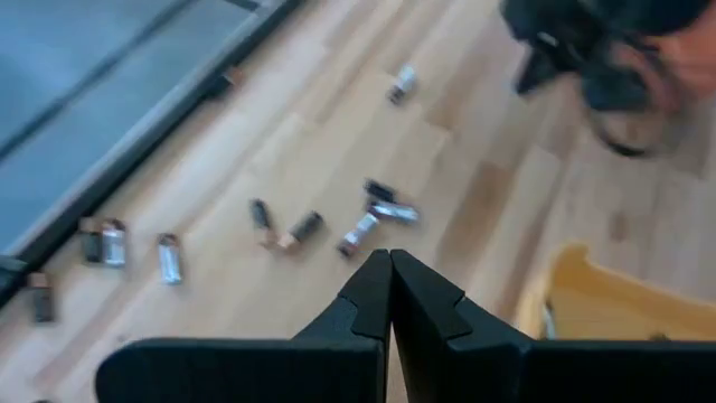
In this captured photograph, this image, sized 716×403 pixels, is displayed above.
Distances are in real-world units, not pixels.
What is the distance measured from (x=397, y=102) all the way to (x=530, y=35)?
179 mm

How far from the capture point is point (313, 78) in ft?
1.487

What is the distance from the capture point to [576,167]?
0.396m

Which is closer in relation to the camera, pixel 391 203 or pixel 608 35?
pixel 608 35

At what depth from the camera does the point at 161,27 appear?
72.84 inches

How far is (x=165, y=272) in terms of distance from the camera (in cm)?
34.1

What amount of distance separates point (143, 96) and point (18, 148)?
0.538 m

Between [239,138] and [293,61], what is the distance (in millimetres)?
133

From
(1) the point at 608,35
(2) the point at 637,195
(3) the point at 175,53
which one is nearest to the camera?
(1) the point at 608,35

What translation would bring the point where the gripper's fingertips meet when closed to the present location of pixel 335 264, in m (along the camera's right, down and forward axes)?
(-0.034, 0.038, 0.237)

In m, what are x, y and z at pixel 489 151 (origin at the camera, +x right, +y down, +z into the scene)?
(0.145, -0.059, 0.405)

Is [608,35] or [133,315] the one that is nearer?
[608,35]

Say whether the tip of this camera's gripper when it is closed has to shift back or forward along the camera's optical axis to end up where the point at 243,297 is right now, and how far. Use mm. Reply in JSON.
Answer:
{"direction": "forward", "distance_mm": 223}

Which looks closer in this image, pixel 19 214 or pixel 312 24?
pixel 312 24

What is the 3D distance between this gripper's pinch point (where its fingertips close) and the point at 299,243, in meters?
0.256

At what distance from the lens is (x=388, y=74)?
45.8 centimetres

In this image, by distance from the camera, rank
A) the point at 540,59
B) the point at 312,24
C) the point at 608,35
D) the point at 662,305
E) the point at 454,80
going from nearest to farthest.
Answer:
the point at 608,35
the point at 662,305
the point at 540,59
the point at 454,80
the point at 312,24

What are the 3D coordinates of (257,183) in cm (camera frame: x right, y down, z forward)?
(-10.9, -2.3, 38.6)

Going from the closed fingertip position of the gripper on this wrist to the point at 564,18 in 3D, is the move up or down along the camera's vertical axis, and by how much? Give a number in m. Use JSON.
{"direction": "up", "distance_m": 0.158}

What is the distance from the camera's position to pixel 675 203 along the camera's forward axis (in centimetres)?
37.7

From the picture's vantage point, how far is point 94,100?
1632 mm

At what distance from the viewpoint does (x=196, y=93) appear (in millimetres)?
426

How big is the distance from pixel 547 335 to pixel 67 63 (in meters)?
2.272

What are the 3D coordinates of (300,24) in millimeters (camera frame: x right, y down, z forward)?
(-83, -250, 499)

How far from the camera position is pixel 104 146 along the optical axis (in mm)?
1512

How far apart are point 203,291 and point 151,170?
0.154 metres

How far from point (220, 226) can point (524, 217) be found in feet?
1.009
